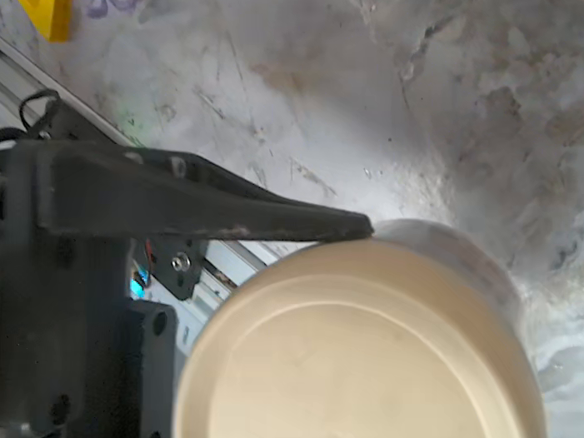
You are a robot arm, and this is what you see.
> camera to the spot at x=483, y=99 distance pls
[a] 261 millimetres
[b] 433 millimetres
a
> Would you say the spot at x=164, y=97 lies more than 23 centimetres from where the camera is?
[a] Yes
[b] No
a
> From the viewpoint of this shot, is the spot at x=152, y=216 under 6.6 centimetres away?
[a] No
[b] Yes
a
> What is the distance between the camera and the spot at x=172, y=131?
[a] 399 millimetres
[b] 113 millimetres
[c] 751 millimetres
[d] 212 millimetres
a
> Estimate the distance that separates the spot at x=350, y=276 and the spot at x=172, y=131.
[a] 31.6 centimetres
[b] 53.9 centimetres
a
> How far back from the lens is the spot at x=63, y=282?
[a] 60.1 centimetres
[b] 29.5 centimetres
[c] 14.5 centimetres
c
